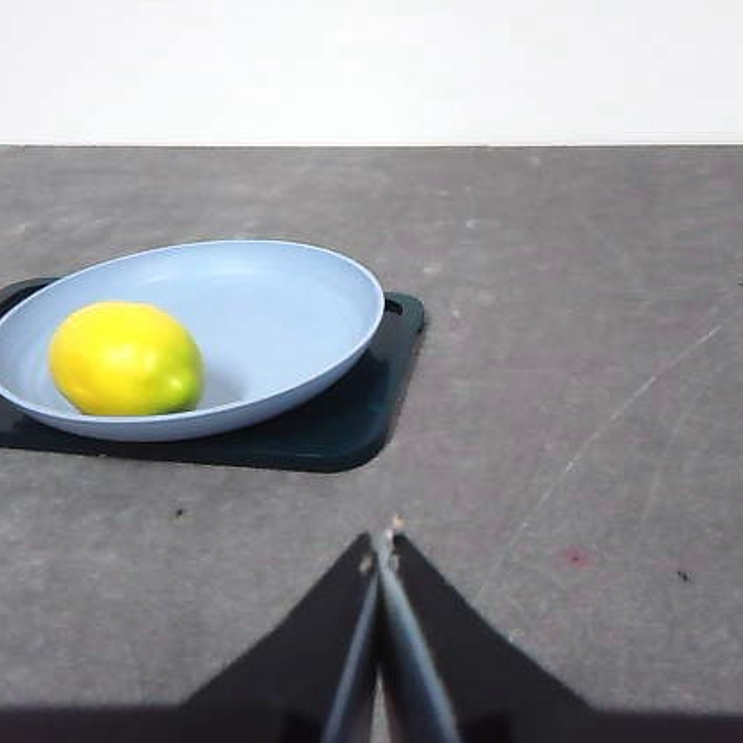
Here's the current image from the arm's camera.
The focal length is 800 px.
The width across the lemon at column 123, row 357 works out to 6.5 centimeters.
